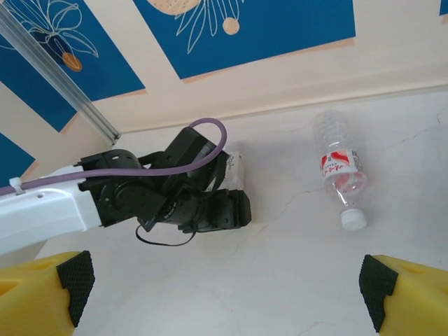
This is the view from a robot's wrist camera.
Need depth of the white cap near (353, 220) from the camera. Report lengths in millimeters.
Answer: 376
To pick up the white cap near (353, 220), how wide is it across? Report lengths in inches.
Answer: 1.2
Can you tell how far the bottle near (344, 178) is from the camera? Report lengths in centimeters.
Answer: 40.7
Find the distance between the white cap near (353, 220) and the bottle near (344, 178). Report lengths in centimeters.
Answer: 6.5
